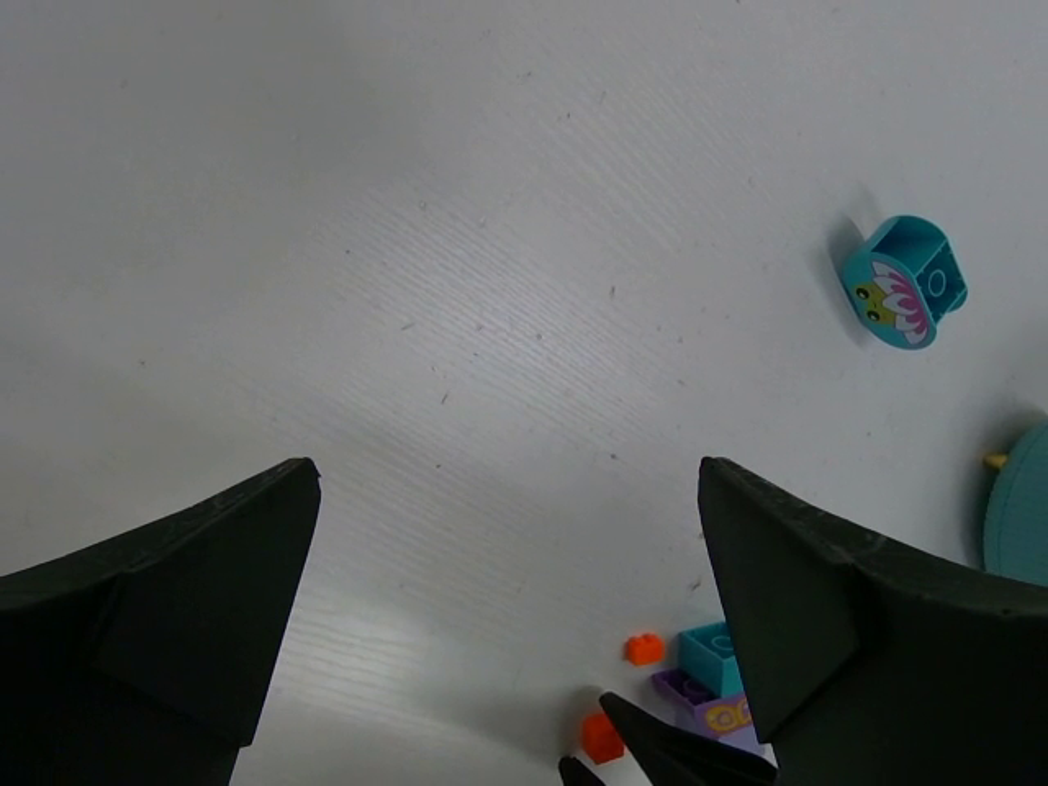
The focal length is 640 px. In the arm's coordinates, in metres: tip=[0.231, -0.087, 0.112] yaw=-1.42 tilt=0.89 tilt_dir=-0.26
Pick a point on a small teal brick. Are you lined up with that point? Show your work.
Small teal brick: pixel (708, 654)
Where the gripper would land if lowered straight down: (391, 422)
Error right in the image ≈ 0.144 m
Error up in the image ≈ -0.118 m
Image right, in the arm's axes = (cos(yaw), sin(yaw)) = (cos(-1.42), sin(-1.42)) = (0.150, -0.989)
Image up, in the arm's axes = (-sin(yaw), cos(yaw)) = (0.989, 0.150)
Move = error right · image right + error up · image up = 0.144 · (0.150, -0.989) + (-0.118) · (0.989, 0.150) = (-0.095, -0.160) m
Goal = tip + move = (0.231, -0.087) + (-0.095, -0.160) = (0.136, -0.247) m
Distance to move = √((-0.095)² + (-0.160)²) = 0.186 m
Lined up (within 0.02 m)? 0.186 ≥ 0.02, so no
